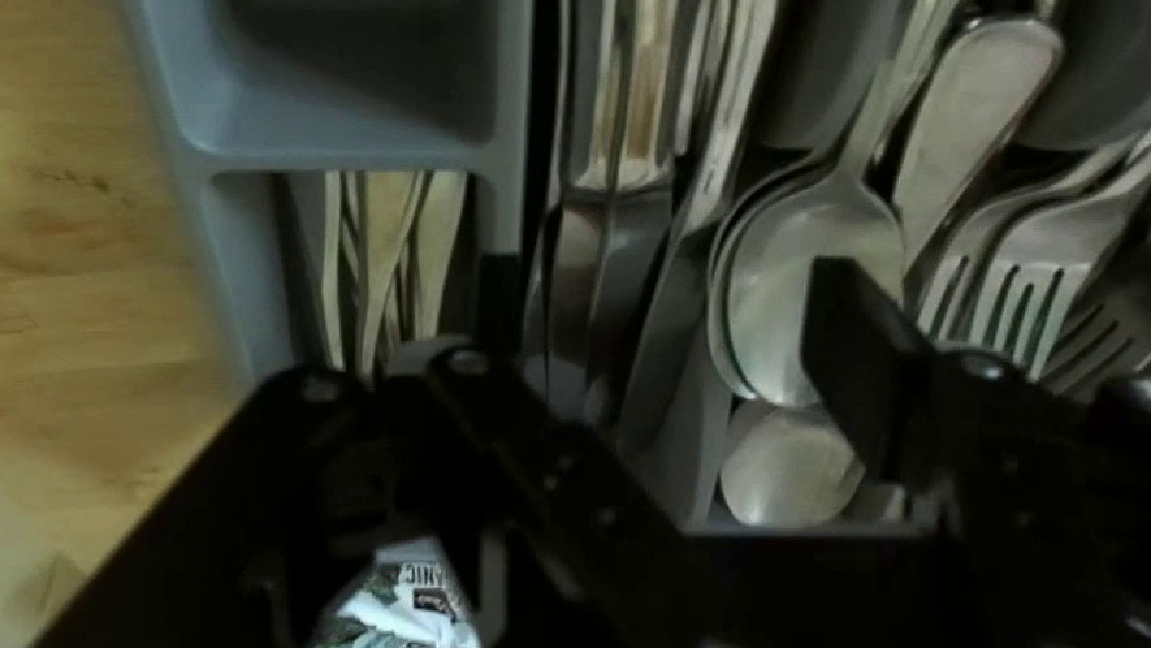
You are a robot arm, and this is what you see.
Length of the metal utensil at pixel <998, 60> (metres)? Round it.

0.05

